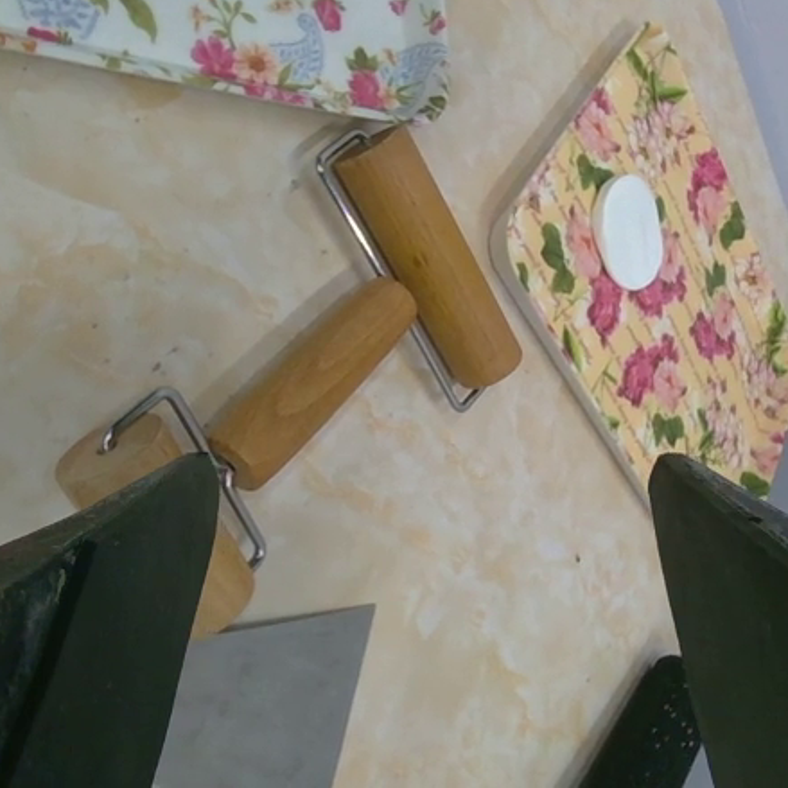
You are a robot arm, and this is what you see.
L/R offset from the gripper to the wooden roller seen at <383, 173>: left 2 centimeters
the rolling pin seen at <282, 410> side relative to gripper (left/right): left
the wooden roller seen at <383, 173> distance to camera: 28 centimeters
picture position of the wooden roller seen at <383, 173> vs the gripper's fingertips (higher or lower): higher
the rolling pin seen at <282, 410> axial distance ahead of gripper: 7 centimeters
